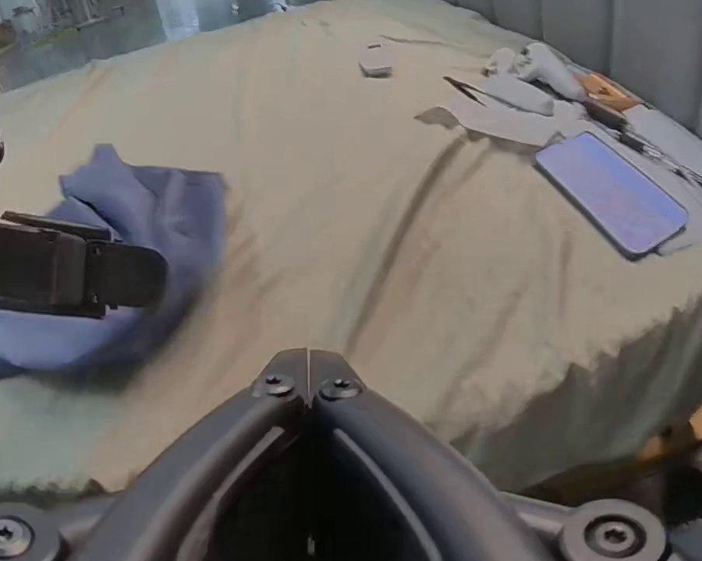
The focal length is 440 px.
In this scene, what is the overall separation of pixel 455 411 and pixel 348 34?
0.777 m

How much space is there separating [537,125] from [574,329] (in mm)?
284

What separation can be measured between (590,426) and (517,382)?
0.287 feet

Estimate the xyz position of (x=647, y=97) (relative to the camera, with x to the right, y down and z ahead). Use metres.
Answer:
(0.390, -0.207, 0.458)

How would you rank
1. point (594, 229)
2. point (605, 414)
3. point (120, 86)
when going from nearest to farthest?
point (605, 414), point (594, 229), point (120, 86)

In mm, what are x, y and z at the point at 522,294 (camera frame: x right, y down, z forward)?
(128, 15, 320)

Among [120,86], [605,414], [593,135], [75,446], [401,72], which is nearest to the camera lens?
[75,446]

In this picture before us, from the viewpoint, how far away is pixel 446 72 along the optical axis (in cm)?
60.4

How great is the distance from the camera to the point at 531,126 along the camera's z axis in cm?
46.7

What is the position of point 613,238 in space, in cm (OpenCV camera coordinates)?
(22.3, -2.3, 33.7)

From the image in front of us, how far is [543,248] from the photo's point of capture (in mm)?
346

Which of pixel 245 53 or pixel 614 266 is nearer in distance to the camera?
pixel 614 266

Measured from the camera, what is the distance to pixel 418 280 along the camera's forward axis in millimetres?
344

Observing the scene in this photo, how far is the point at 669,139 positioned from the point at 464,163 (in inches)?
9.76

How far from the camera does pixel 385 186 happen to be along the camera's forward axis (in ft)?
1.410

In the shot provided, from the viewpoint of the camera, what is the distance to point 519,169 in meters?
0.423

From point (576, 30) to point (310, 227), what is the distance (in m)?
0.501

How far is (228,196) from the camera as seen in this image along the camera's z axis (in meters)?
0.451

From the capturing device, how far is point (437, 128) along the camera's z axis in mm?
491

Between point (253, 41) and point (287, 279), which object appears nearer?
point (287, 279)

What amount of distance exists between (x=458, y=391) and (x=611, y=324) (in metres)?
0.121

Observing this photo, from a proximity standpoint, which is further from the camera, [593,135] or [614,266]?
[593,135]

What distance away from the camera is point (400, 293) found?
0.337 meters
